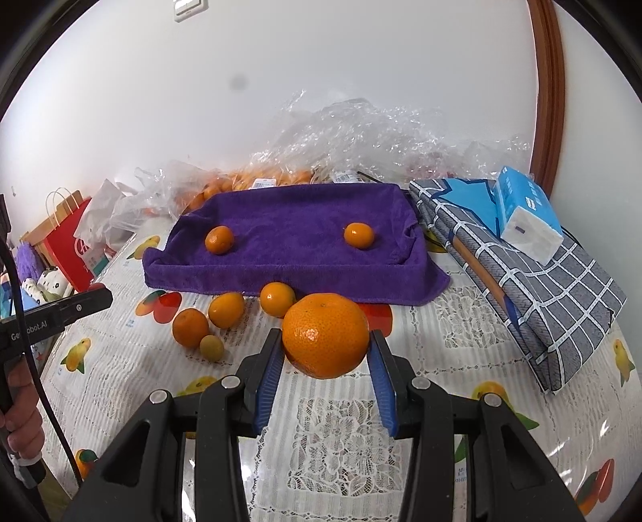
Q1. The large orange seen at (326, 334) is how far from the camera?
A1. Looks like 0.102 m.

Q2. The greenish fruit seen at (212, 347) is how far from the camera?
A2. Looks like 0.199 m.

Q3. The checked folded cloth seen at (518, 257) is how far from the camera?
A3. Looks like 0.233 m.

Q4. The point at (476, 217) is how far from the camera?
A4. Looks like 0.281 m.

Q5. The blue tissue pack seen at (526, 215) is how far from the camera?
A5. Looks like 0.217 m.

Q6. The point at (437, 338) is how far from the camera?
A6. Looks like 0.204 m.

